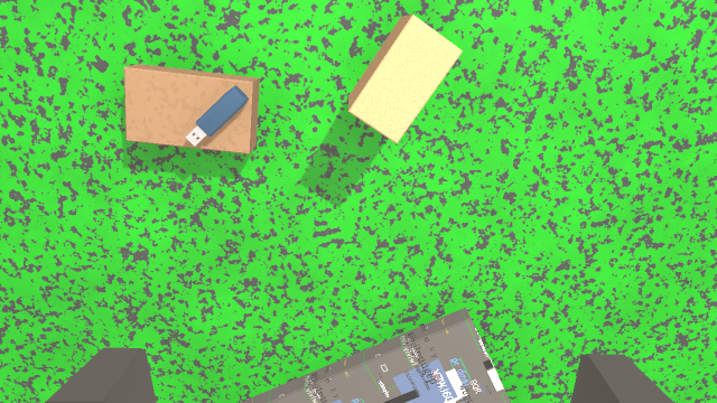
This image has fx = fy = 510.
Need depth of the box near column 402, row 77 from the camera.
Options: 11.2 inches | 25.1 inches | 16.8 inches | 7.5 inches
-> 11.2 inches
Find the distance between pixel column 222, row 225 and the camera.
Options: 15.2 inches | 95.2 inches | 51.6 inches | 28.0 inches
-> 15.2 inches
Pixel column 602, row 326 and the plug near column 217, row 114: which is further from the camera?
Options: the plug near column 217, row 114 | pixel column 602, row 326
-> pixel column 602, row 326
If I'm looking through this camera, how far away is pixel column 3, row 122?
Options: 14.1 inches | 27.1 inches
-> 14.1 inches
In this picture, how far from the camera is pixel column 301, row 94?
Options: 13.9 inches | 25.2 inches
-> 13.9 inches
